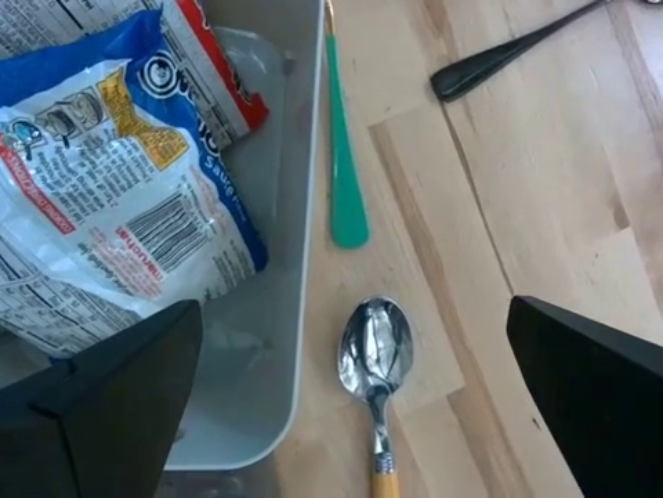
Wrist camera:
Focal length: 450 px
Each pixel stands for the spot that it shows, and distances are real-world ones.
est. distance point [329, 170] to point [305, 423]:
14 centimeters
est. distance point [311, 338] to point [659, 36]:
27 centimeters
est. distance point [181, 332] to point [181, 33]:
12 centimeters
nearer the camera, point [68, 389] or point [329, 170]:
point [68, 389]
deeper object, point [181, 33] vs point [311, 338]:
point [311, 338]
